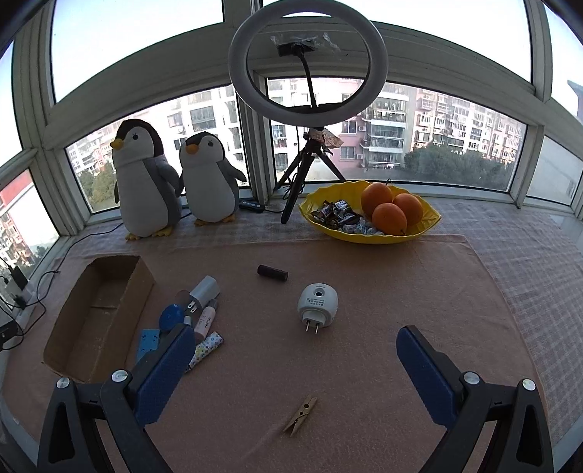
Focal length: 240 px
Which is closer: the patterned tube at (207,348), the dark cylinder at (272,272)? The patterned tube is closer to the camera.
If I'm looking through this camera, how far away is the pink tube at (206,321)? It's roughly 31.6 centimeters from the lens.
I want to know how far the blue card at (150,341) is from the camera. It's 30.0 centimeters away.
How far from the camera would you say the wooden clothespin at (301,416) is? Looks like 21.3 centimeters.
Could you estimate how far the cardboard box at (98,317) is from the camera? It's about 33.4 centimeters away.
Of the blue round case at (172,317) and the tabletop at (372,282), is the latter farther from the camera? yep
